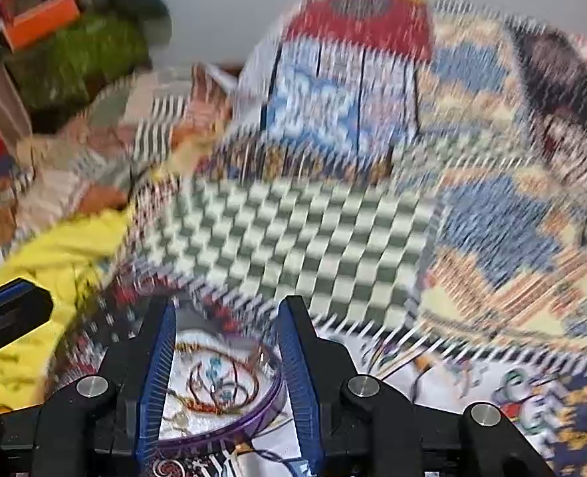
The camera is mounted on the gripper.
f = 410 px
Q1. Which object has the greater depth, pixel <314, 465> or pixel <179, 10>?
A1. Pixel <179, 10> is the more distant one.

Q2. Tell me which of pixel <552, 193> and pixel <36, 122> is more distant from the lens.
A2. Pixel <36, 122> is further.

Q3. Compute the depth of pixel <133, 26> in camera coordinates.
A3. Pixel <133, 26> sits about 1444 mm away.

